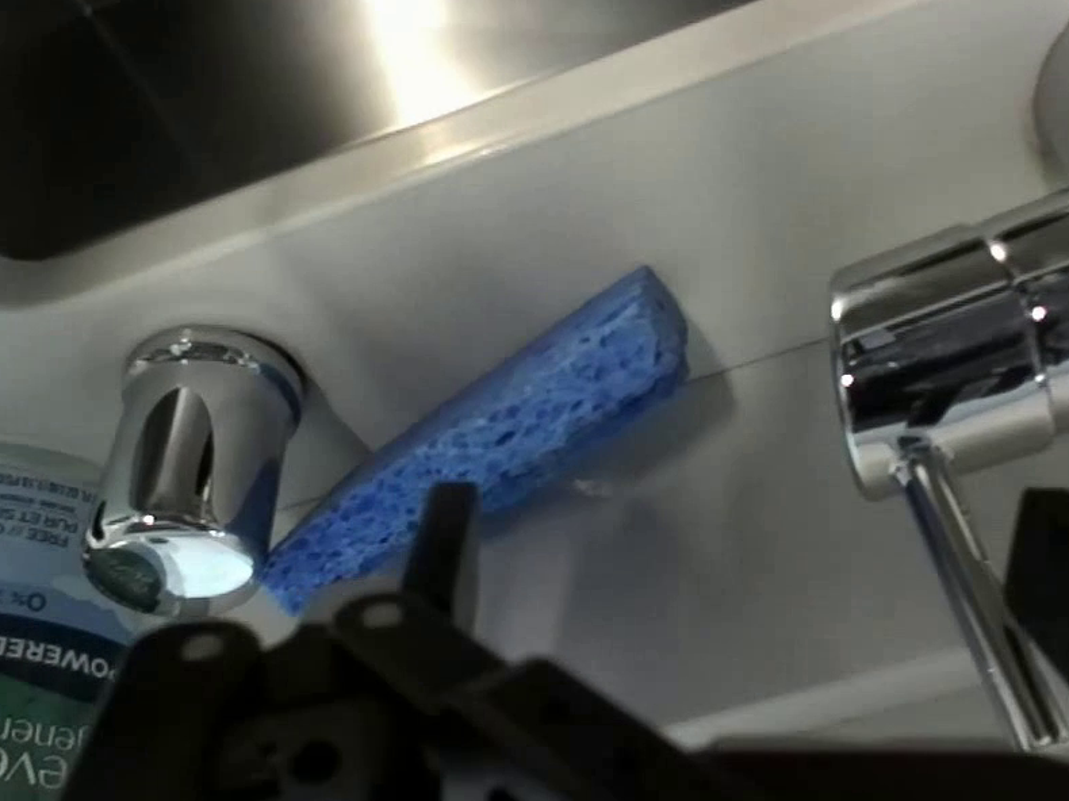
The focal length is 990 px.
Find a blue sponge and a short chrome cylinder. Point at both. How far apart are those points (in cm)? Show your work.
Blue sponge: at (508, 412), depth ≈ 20.6 cm
Short chrome cylinder: at (188, 466), depth ≈ 23.3 cm
Offset across the image ≈ 7.7 cm
Depth offset = 23.3 − 20.6 = 2.7 cm
Total distance = √(offset across the image² + depth offset²) = √(7.7² + 2.7²) = 8.2 cm
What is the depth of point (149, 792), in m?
0.086
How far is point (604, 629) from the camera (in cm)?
25.5
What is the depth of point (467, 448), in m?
0.212
